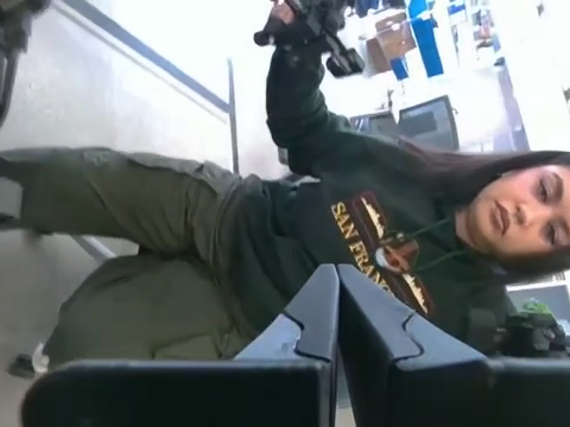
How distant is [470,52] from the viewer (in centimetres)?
359.9

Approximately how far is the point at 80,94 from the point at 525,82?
3693mm

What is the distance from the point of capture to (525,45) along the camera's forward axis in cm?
345.7

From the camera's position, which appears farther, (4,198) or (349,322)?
(4,198)

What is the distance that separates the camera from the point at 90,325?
67.2cm

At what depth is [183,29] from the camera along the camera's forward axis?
177.8 cm

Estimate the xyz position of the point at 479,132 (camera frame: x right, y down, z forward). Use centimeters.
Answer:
(180.3, -75.4, 348.1)

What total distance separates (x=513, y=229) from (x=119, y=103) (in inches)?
51.04

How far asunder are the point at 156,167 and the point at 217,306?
0.933ft

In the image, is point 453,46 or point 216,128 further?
point 453,46

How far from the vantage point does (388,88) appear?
3451 millimetres

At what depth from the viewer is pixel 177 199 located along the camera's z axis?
724 mm

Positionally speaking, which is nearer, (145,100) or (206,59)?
(145,100)

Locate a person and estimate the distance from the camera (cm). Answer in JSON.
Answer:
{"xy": [397, 237], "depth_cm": 60.4}

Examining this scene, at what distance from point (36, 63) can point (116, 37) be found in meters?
0.380

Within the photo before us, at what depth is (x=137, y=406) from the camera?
3.7 centimetres

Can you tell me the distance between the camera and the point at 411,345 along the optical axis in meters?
0.061

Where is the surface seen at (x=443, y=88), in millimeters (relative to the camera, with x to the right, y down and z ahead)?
(1536, -1212, 3654)
